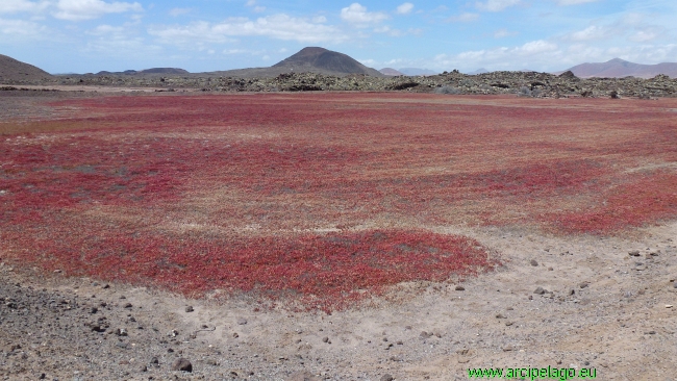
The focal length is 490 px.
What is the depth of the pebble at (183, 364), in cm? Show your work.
Endpoints: (171, 366), (192, 366)
Real size ≈ 24.5 cm
Size in pixels = 192 − 171 = 21 px
Depth = focal length × real size ÷ size in pixels = 490 × 24.5 ÷ 21 = 571.7 cm
